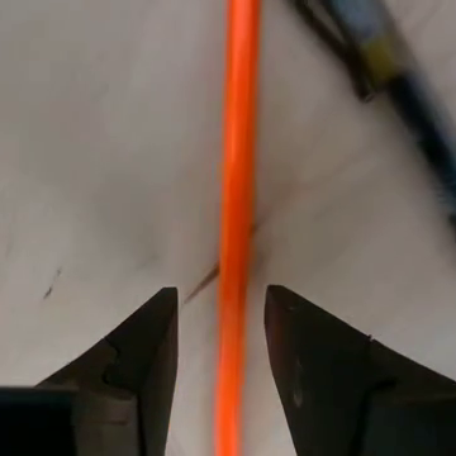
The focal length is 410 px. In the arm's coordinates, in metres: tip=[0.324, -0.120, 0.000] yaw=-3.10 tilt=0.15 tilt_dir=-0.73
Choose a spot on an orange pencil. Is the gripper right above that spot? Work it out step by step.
Orange pencil: pixel (228, 264)
Going straight down, the gripper lands at: (213, 291)
Error right in the image ≈ 0.004 m
Error up in the image ≈ 0.009 m
Image right, in the arm's axes = (cos(yaw), sin(yaw)) = (cos(-3.10), sin(-3.10)) = (-0.999, -0.042)
Image up, in the arm's axes = (-sin(yaw), cos(yaw)) = (0.042, -0.999)
Move = error right * image right + error up * image up = 0.004 * (-0.999, -0.042) + 0.009 * (0.042, -0.999) = (-0.004, -0.009) m
Goal = tip + move = (0.324, -0.120) + (-0.004, -0.009) = (0.320, -0.129) m
Distance to move = sqrt((-0.004)^2 + (-0.009)^2) = 0.010 m
Lined up (within 0.02 m)? 0.010 < 0.02, so yes
